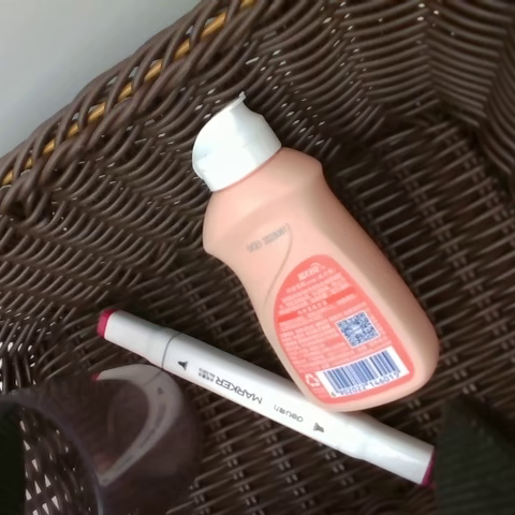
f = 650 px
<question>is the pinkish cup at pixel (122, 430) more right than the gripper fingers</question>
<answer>No</answer>
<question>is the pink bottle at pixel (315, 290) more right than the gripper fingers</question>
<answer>Yes</answer>
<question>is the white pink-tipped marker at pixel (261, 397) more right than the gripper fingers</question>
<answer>Yes</answer>
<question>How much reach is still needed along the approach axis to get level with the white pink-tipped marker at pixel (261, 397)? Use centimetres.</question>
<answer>12.0 centimetres</answer>
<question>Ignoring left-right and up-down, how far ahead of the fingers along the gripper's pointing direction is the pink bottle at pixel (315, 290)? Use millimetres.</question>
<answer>97 millimetres</answer>
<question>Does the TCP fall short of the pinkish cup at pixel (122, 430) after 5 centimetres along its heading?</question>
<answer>Yes</answer>
